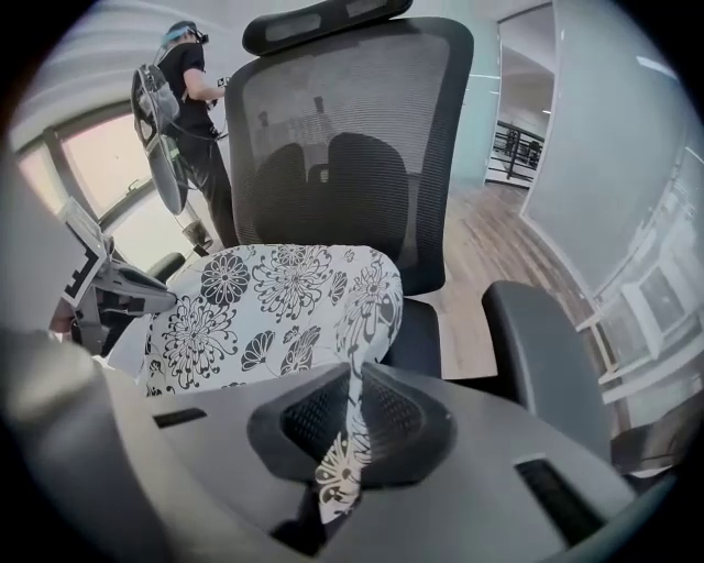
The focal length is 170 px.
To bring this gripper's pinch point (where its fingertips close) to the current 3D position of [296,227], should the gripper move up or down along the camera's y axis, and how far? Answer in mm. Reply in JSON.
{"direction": "up", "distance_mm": 160}

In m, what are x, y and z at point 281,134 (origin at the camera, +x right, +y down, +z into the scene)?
(-0.134, -0.268, 0.230)

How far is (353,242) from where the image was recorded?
0.297 metres

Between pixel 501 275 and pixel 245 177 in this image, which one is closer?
pixel 245 177

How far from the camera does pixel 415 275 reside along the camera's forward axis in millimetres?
307

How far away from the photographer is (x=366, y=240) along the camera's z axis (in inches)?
11.34

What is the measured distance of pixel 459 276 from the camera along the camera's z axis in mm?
887

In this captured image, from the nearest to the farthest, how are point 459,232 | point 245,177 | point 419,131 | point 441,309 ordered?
point 419,131
point 245,177
point 441,309
point 459,232

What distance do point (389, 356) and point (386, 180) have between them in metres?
0.275

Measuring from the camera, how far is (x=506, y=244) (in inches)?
39.55

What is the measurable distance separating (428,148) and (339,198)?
0.160 metres

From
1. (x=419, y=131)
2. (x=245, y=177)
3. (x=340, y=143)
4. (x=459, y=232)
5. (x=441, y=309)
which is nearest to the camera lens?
(x=419, y=131)

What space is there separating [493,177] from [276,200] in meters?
3.021

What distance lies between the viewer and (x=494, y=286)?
11.2 cm

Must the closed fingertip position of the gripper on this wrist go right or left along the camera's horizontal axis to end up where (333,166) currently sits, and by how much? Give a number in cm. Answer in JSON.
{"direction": "left", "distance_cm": 2.6}

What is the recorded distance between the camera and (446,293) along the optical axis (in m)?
0.834

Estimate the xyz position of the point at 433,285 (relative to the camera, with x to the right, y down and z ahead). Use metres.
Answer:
(0.161, 0.009, 0.315)

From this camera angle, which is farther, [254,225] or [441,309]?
[441,309]

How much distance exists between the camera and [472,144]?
140.3 cm

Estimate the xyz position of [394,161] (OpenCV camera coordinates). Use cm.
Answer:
(6.0, -18.0, 21.3)

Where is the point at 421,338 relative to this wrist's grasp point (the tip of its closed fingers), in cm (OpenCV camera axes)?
(12.3, 4.5, 15.7)

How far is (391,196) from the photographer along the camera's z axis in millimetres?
239

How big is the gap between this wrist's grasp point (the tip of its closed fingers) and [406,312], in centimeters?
22.2

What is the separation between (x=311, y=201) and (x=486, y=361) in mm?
887

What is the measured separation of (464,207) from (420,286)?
1606mm

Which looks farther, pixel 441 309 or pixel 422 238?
pixel 441 309

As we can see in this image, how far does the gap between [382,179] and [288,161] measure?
0.574 ft
